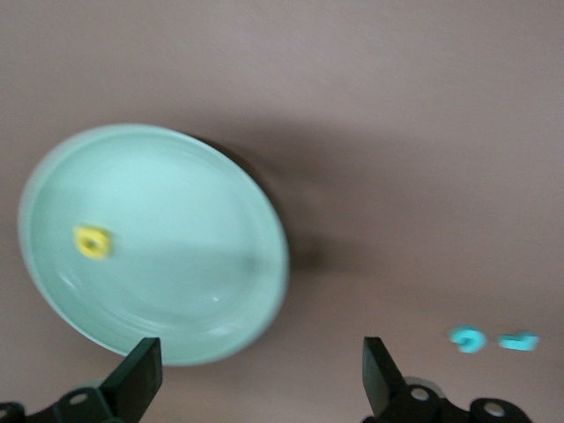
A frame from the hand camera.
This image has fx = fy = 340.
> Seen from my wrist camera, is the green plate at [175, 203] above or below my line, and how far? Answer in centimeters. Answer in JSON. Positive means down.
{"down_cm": -6.3}
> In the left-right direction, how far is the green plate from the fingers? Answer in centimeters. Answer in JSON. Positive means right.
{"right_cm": -7.5}
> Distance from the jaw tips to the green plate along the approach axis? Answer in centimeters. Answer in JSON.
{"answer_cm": 10.7}
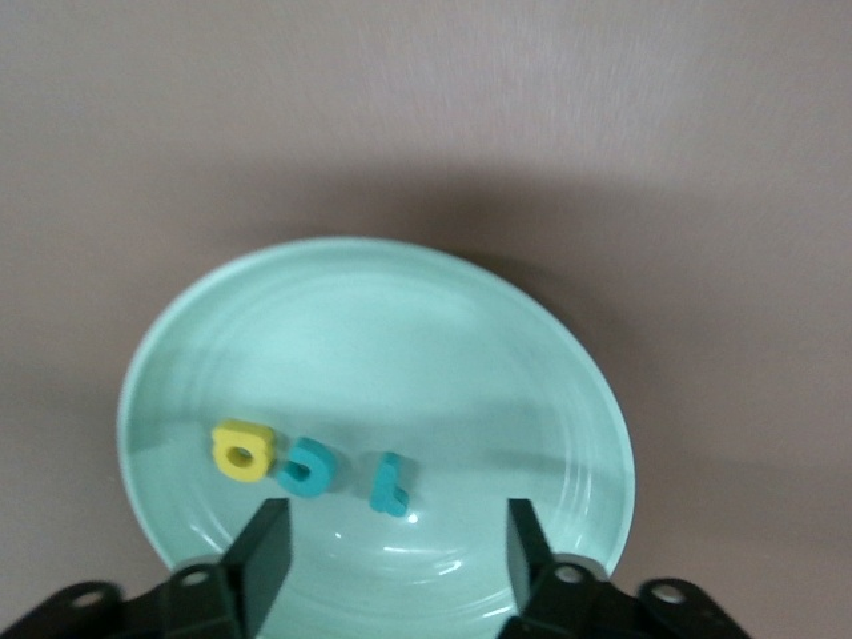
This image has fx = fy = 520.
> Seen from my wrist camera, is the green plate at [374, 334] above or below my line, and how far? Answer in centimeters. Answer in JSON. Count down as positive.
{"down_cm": -5.5}
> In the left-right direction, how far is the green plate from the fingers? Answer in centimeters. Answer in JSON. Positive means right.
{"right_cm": -1.1}
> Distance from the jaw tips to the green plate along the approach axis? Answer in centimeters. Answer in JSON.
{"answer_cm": 4.0}
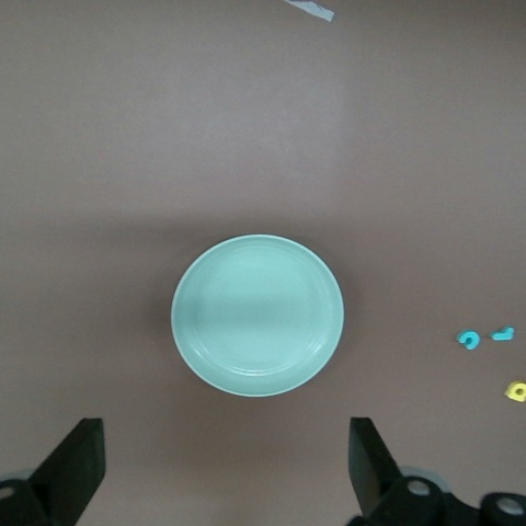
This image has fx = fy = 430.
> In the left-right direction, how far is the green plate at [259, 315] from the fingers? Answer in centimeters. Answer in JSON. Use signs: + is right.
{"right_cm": 1.5}
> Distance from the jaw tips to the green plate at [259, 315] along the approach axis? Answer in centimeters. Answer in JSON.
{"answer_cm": 34.8}
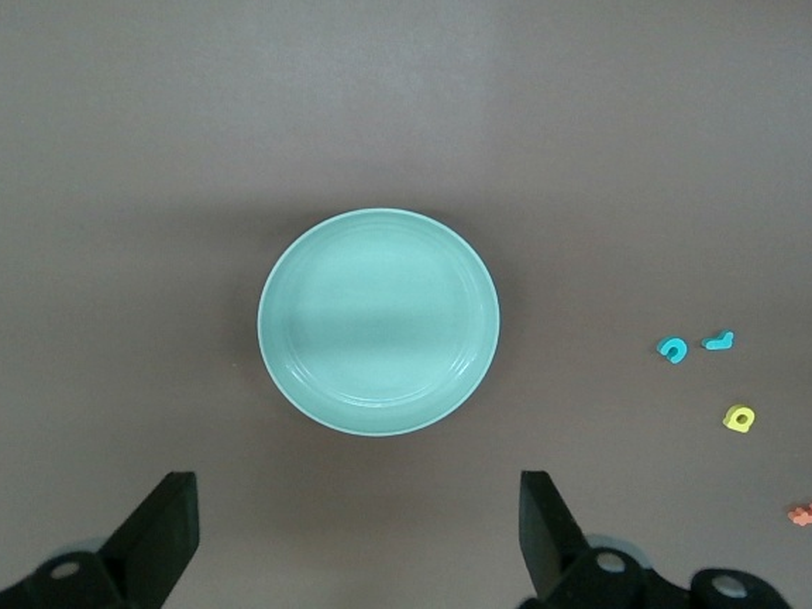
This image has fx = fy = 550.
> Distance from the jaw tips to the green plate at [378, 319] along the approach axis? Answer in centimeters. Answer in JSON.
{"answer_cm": 30.7}
